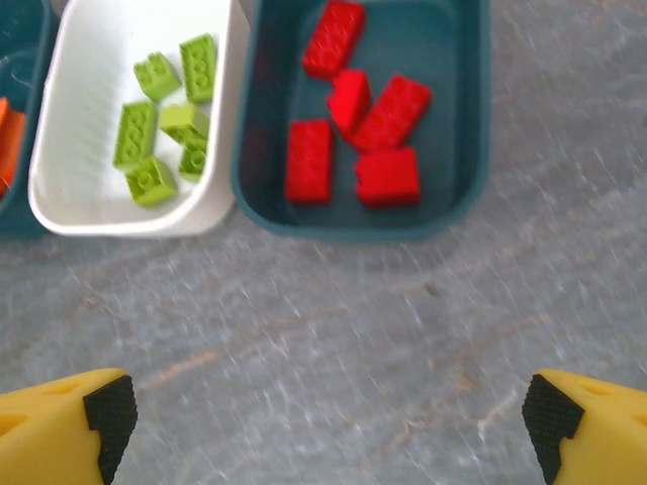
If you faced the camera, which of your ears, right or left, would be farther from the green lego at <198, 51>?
left

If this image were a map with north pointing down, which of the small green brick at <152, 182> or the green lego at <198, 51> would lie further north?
the small green brick

